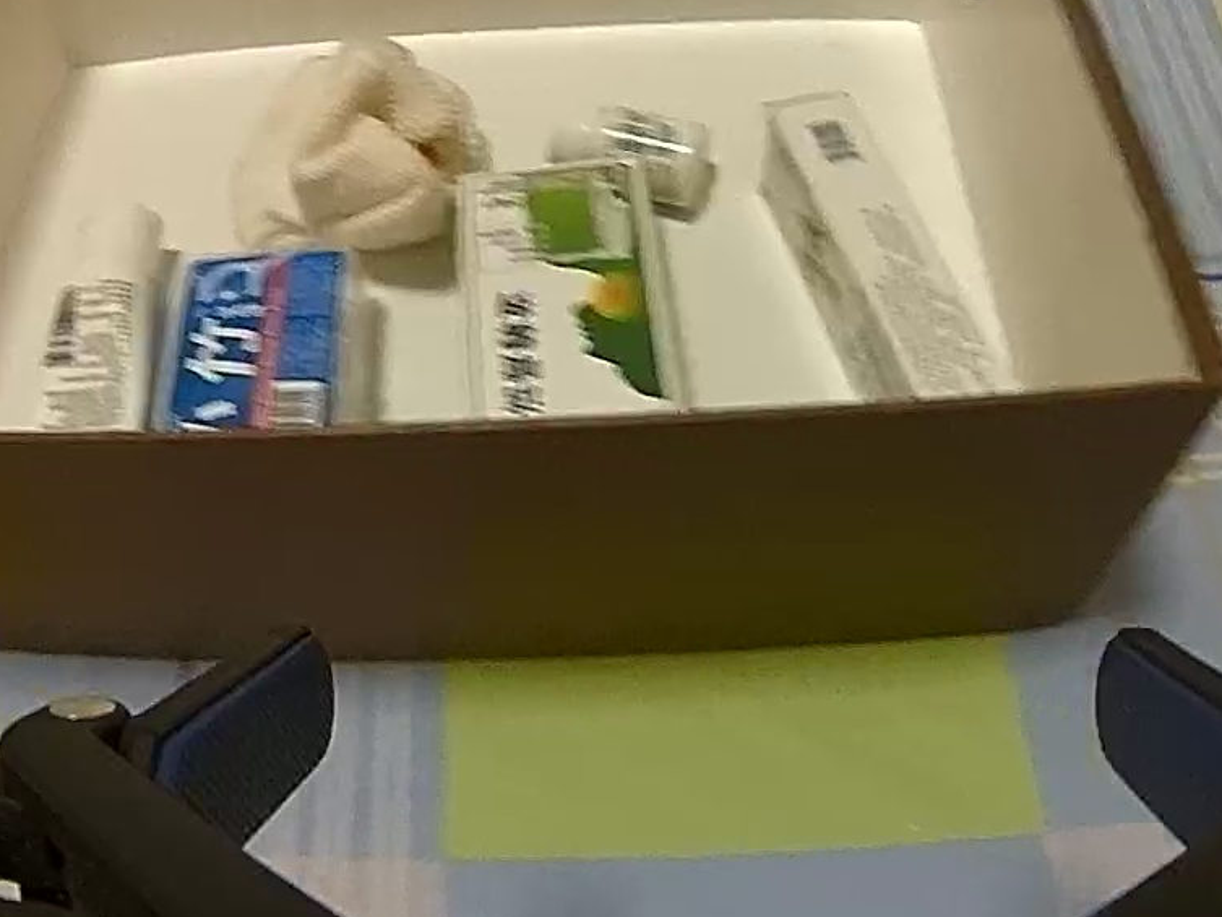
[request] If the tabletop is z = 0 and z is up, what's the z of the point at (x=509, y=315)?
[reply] Roughly 1 inch
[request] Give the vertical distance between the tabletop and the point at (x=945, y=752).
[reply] Roughly 0 inches
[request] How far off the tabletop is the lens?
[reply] Roughly 12 inches
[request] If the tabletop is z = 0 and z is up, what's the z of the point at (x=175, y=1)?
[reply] Roughly 1 inch
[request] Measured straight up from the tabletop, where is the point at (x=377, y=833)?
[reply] Roughly 0 inches
